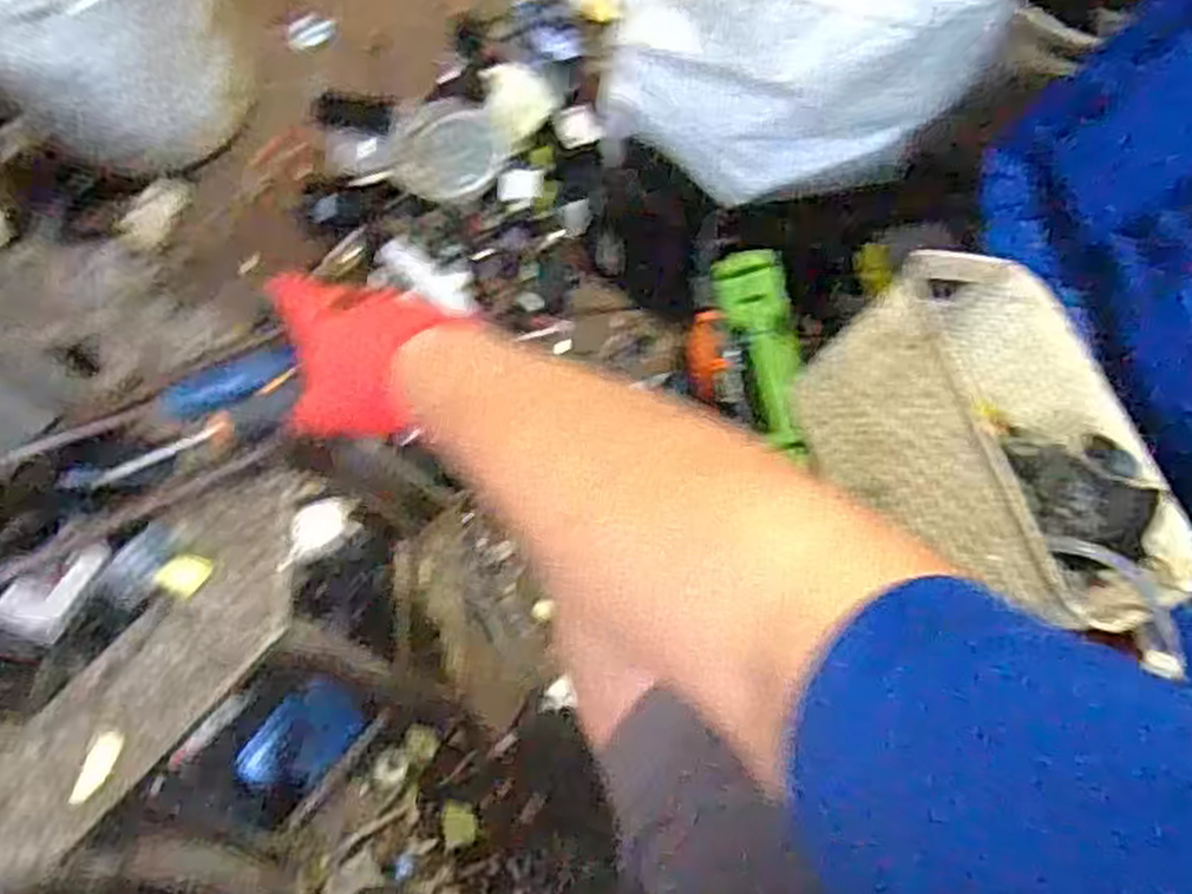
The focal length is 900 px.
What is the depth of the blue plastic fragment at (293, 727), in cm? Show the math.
Opposite edges: (347, 687), (253, 791)
Actual size ≈ 12.7 cm
Apparent size = sqrt((347 - 253)^2 + (791 - 687)^2) = 140 px
Distance from the camera = focal length * actual size / apparent size = 900 * 12.7 / 140 = 81.6 cm
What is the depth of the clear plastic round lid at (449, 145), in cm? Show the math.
Opposite edges: (388, 152), (509, 152)
Actual size ≈ 14.1 cm
Apparent size = 509 - 388 = 121 px
Distance from the camera = focal length * actual size / apparent size = 900 * 14.1 / 121 = 104.9 cm
